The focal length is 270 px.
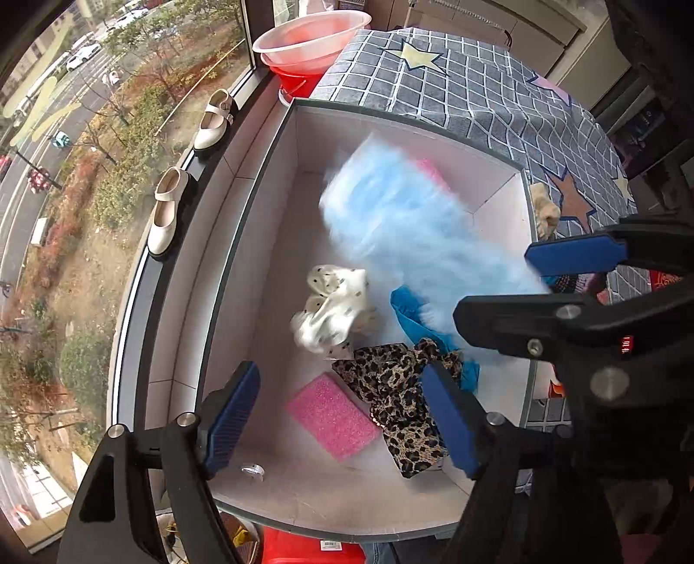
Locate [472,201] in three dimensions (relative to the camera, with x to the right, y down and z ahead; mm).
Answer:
(139, -99, 243)

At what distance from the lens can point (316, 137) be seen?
0.202 metres

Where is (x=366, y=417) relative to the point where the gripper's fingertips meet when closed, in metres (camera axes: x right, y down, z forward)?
(0.021, 0.061, 0.064)

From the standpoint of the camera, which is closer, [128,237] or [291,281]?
[291,281]

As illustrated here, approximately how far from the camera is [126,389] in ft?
1.675

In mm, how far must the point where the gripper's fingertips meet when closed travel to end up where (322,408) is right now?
84

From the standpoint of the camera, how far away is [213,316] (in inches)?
4.99

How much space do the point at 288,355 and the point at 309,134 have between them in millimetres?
190

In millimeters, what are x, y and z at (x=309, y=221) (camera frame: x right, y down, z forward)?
(-29, -70, 243)

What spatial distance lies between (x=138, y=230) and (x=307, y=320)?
5.680 feet

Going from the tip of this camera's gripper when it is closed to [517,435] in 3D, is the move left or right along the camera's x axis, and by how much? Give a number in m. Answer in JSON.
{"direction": "right", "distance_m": 0.053}

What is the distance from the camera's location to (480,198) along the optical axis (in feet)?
0.766

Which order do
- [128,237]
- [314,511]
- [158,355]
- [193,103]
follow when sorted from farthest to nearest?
1. [193,103]
2. [128,237]
3. [158,355]
4. [314,511]

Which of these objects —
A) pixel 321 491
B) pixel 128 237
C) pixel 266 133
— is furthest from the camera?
pixel 128 237

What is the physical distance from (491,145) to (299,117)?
0.930ft

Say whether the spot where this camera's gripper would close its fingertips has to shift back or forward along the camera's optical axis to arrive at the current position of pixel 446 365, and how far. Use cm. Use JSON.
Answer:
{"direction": "forward", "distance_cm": 4.5}

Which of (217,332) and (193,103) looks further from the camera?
(193,103)

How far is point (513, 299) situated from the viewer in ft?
0.243

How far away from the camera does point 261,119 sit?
853 millimetres

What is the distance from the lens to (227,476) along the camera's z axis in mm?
140

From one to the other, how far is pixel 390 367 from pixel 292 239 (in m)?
0.141

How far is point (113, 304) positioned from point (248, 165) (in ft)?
4.102

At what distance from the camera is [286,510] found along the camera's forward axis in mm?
124

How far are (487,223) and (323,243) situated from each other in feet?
0.541

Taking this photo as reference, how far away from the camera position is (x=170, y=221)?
1.815 feet

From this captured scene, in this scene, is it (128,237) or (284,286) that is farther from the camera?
(128,237)

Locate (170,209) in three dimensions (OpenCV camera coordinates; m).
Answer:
(-0.427, -0.217, 0.548)
